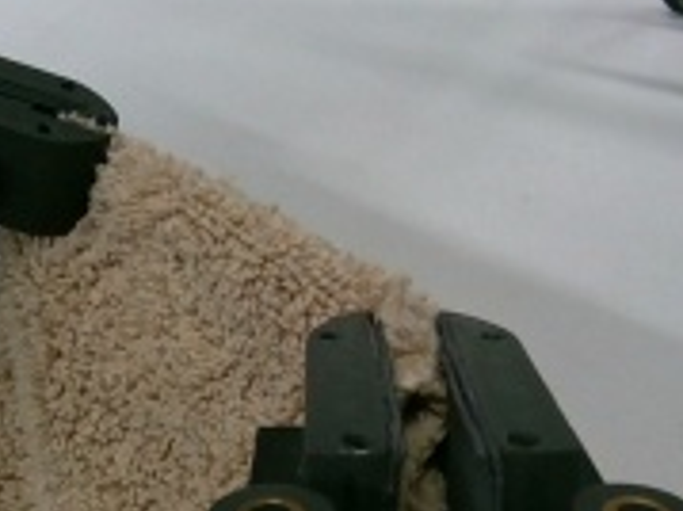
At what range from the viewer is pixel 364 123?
0.227 m

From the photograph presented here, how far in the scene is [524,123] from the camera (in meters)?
0.207

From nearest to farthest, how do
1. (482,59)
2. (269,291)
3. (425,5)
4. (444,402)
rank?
(444,402) < (269,291) < (482,59) < (425,5)

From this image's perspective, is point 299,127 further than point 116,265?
Yes

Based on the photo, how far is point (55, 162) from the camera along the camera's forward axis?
0.151m

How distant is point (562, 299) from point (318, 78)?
11.1 centimetres

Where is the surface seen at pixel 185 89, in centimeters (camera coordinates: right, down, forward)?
(-5.0, -5.2, 26.8)

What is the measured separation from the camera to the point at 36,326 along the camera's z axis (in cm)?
16.0

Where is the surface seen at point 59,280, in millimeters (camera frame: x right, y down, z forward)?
(-55, 5, 160)

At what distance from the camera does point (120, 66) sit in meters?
0.291

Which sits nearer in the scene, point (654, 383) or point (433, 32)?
point (654, 383)

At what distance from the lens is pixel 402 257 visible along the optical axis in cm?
19.3

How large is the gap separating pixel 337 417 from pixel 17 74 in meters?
0.117

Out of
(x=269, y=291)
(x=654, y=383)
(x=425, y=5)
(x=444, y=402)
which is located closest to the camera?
(x=444, y=402)

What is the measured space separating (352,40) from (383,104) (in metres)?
0.034

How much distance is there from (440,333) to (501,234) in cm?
8.8

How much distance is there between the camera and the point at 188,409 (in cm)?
13.7

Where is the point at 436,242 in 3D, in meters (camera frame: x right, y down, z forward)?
(0.022, -0.003, 0.193)

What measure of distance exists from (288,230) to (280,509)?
0.071 metres

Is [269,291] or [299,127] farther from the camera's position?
[299,127]

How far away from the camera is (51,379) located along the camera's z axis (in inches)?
6.15

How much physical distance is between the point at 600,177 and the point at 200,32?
0.511ft

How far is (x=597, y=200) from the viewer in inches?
7.27
